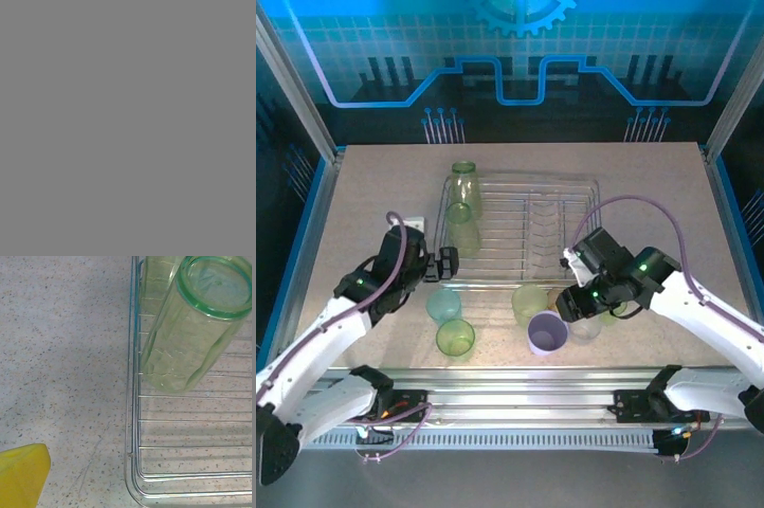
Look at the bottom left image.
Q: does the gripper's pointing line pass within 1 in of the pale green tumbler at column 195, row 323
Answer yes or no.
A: No
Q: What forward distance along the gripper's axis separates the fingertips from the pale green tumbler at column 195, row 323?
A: About 3.2 in
